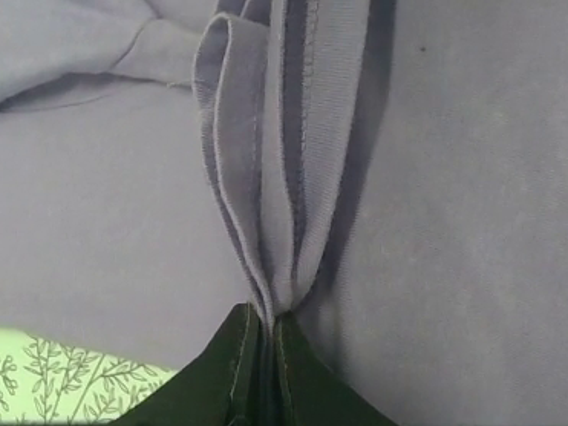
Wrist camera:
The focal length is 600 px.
- Of the spot at (83, 52) and the spot at (400, 333), which one is farther from the camera? Use a full sentence.
- Ranking the spot at (400, 333) and the spot at (83, 52) by depth, the farther comes out as the spot at (83, 52).
- In this image, which is closer: the spot at (23, 367) or the spot at (392, 184)? Use a full sentence.
- Of the spot at (23, 367) and the spot at (392, 184), the lower depth value goes to the spot at (392, 184).
- Is it the spot at (516, 221) or the spot at (117, 317) that's closer to the camera? Use a full sentence.
- Between the spot at (516, 221) and the spot at (117, 317), the lens is nearest to the spot at (516, 221).
- Please tell me the depth of the spot at (43, 279) as seen from the camera. Report lengths in mm. Use a full sentence.
- The estimated depth of the spot at (43, 279) from the camera is 240 mm.
